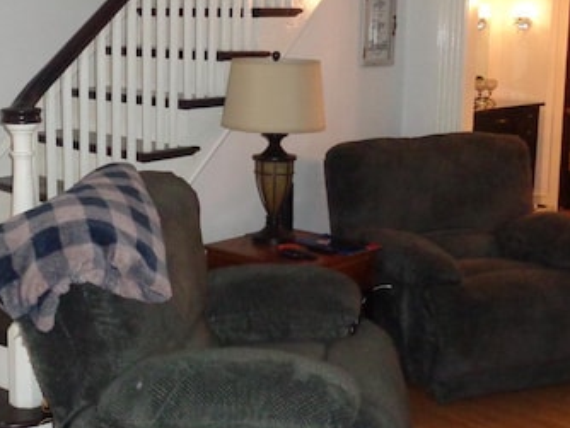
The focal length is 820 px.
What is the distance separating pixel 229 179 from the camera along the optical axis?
3.55m

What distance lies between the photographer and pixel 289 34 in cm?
361

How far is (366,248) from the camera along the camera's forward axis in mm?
3347

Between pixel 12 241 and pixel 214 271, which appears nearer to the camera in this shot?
pixel 12 241

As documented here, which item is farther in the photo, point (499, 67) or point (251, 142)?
point (499, 67)

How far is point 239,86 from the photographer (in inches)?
121

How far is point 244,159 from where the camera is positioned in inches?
142

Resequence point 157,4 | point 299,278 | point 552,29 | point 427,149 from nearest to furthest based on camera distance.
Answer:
1. point 299,278
2. point 157,4
3. point 427,149
4. point 552,29

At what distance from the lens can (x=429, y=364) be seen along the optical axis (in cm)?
325

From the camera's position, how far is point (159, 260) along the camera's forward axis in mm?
2105

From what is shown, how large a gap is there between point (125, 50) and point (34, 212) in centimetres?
182

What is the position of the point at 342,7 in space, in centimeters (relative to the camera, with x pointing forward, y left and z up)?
(399, -28, 100)

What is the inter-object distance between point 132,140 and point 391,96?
1.81 meters

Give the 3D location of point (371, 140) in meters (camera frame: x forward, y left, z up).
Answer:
(3.83, -0.39, 0.34)

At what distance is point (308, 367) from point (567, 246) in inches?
75.2

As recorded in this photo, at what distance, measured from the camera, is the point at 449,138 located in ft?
13.2

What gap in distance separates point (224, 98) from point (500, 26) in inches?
171

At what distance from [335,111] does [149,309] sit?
224 centimetres

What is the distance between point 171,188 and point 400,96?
91.4 inches

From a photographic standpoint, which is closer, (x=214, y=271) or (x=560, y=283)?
(x=214, y=271)

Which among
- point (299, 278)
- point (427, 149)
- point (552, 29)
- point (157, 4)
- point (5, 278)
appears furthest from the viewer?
point (552, 29)

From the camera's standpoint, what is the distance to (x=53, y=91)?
330cm

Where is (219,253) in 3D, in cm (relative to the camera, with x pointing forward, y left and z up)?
(325, 26, -15)
